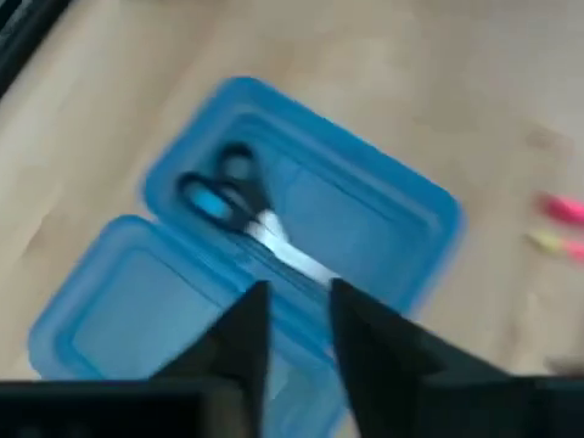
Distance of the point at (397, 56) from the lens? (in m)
It's about 0.383 meters away.
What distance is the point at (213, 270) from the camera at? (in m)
The depth is 0.309 meters.
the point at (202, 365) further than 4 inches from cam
Nope
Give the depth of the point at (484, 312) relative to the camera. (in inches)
Roughly 12.2 inches.
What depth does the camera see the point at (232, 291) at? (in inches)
Depth: 12.0 inches.
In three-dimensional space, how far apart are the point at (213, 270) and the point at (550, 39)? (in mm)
377 millimeters or so.
